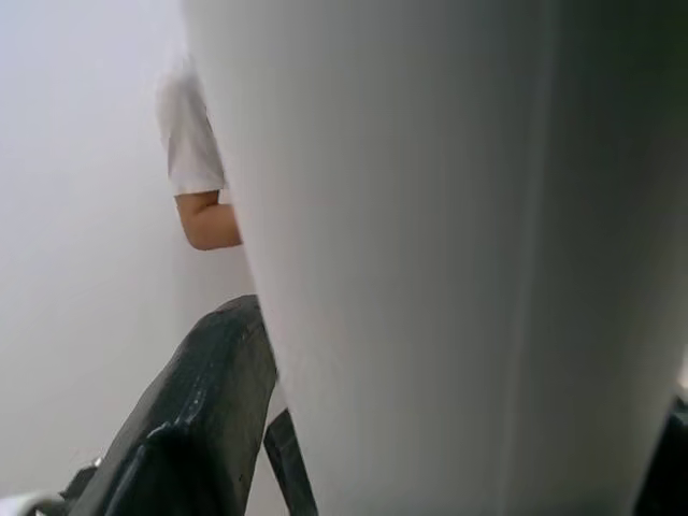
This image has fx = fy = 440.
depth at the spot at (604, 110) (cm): 4.1
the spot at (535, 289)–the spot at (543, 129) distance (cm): 1.8
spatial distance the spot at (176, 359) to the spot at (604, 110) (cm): 6.4
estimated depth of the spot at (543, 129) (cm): 4.1
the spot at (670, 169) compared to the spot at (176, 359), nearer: spot at (670, 169)
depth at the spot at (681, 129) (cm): 4.2
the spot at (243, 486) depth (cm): 6.8
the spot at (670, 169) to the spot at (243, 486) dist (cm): 7.0
